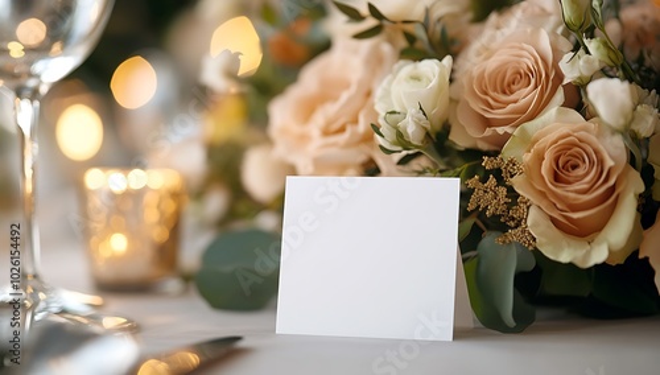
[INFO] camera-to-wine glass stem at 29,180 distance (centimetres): 65.9
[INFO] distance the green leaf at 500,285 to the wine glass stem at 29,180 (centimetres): 25.1
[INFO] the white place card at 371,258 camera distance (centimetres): 59.2
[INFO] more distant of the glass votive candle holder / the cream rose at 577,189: glass votive candle holder
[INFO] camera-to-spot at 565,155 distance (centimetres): 57.2
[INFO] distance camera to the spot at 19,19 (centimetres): 62.9
